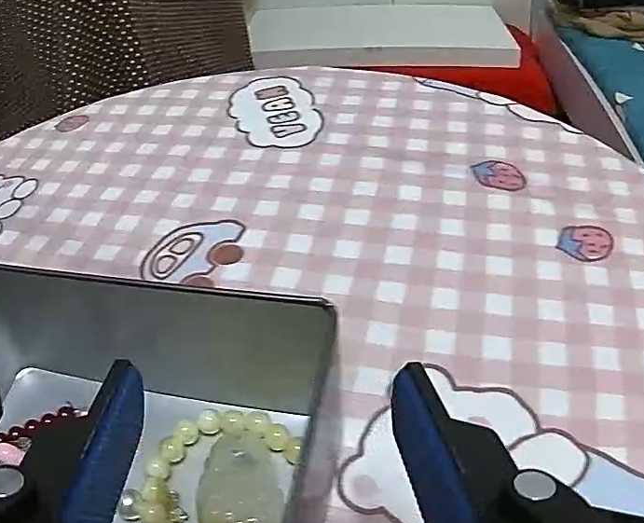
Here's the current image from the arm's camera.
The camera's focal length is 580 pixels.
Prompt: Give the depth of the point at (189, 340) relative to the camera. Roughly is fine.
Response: About 7 inches.

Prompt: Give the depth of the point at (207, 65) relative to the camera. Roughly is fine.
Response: About 39 inches.

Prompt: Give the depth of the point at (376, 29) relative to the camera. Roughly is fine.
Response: About 50 inches.

